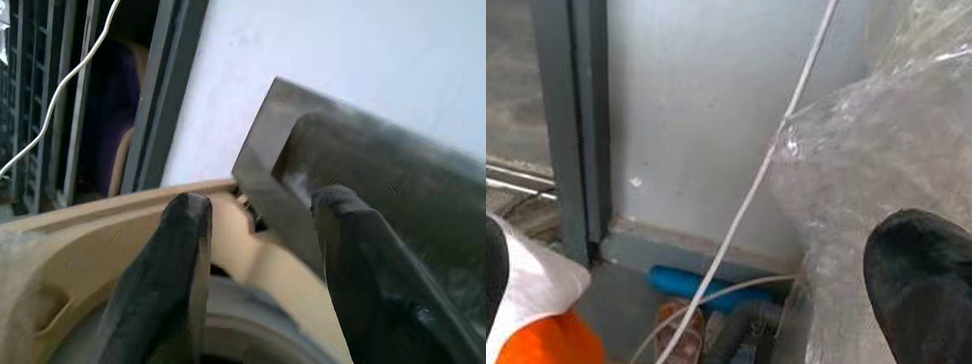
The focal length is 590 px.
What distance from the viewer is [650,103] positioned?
33.14 inches

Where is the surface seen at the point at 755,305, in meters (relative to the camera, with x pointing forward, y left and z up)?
(0.917, -0.040, -0.191)

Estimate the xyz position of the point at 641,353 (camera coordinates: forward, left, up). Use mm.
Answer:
(899, 135, -266)

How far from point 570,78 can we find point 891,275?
28.83 inches

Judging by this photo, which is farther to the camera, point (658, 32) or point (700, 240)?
point (700, 240)

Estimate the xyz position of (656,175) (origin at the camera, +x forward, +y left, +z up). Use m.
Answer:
(0.919, 0.114, 0.009)

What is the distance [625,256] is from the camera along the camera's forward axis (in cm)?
99.6

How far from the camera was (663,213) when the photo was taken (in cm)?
96.5

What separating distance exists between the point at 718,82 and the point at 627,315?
40.3 centimetres

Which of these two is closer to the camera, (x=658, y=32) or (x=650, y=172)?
(x=658, y=32)

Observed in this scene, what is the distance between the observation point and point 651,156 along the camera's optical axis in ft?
2.950

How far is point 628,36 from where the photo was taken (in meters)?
0.784

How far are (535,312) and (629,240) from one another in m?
0.716

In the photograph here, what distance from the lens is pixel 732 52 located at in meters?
0.771

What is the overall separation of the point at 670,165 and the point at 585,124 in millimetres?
146

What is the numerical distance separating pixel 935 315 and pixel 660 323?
87.3 cm

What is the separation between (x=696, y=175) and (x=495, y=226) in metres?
0.802

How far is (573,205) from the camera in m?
0.924

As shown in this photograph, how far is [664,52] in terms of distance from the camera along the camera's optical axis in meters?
0.788

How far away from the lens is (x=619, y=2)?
754 mm
